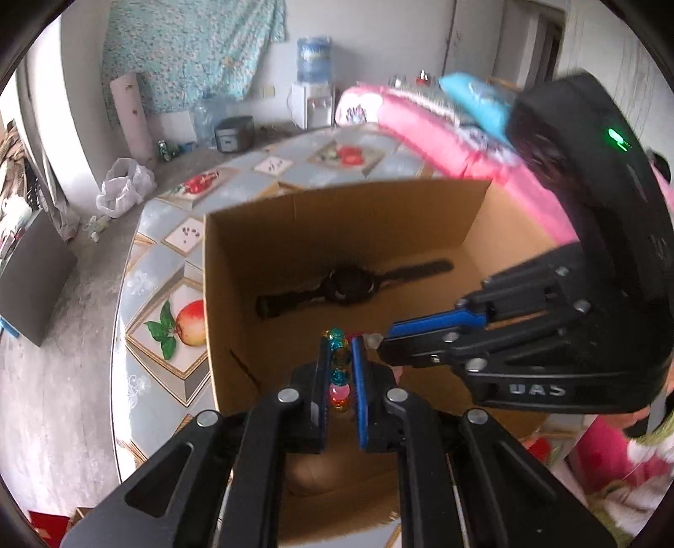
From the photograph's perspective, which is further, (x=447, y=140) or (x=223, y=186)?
(x=447, y=140)

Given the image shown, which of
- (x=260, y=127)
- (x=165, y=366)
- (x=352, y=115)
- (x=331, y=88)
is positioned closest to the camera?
(x=165, y=366)

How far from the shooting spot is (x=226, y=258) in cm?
21.5

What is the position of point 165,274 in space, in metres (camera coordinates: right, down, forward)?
(-0.219, -0.013, 0.279)

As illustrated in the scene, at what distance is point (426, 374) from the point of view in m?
0.225

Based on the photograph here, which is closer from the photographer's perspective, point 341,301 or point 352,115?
point 341,301

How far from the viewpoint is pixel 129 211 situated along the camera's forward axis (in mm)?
1094

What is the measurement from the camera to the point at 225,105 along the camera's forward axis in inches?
56.26

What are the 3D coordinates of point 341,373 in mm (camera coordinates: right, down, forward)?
(2, 40, 113)

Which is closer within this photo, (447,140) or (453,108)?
(447,140)

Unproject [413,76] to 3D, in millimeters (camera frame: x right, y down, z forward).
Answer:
(688, -1873, 1709)

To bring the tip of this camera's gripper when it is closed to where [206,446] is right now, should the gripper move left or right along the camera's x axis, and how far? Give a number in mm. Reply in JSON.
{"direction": "left", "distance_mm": 35}

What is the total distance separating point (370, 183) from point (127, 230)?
1386 millimetres

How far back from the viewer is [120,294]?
25.6cm

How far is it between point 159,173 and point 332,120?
1.332 m

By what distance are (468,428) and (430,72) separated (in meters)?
2.715

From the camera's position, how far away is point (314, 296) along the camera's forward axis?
26.5 centimetres

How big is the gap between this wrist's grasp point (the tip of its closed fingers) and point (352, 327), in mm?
122

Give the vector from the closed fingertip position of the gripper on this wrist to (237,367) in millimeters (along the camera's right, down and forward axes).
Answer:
(-67, 21, 29)

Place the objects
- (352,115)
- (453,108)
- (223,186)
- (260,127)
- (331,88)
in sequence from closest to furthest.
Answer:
(223,186), (453,108), (352,115), (331,88), (260,127)

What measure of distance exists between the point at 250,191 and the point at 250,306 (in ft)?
0.719

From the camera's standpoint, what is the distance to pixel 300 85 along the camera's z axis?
1.449 meters

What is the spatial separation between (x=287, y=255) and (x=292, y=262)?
1.3 cm

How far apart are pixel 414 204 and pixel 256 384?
0.231 metres

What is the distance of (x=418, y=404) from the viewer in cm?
7.1

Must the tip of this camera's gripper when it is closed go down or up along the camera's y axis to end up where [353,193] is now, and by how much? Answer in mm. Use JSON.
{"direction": "up", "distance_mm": 117}

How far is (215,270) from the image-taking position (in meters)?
0.173
